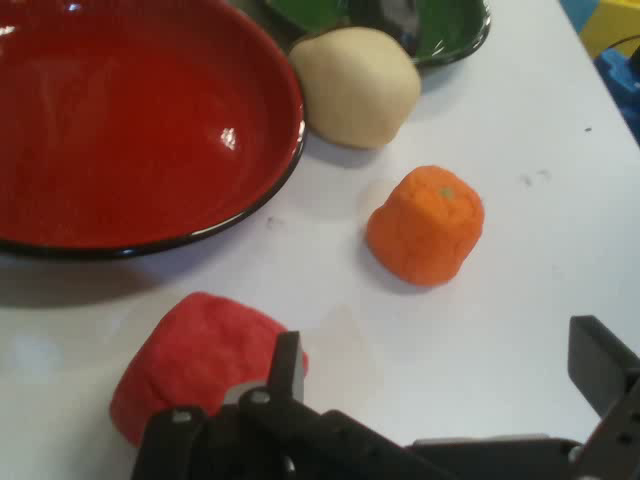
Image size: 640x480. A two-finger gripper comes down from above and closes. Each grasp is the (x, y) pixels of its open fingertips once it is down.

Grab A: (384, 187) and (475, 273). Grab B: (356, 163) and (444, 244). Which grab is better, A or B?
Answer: A

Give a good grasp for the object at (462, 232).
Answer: [[366, 194], [480, 272]]

